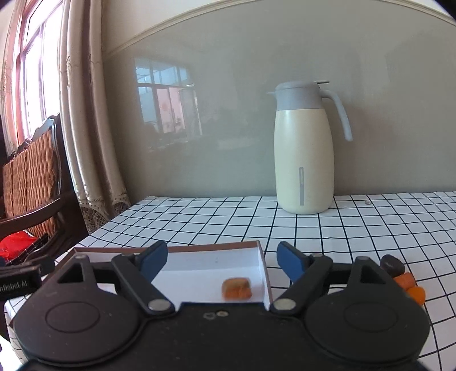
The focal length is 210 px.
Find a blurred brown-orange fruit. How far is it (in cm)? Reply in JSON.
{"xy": [237, 288], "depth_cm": 22.4}
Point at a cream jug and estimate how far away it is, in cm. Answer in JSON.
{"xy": [303, 154], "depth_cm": 38.2}
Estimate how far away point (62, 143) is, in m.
0.63
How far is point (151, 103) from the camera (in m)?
0.59
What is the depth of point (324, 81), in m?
0.35
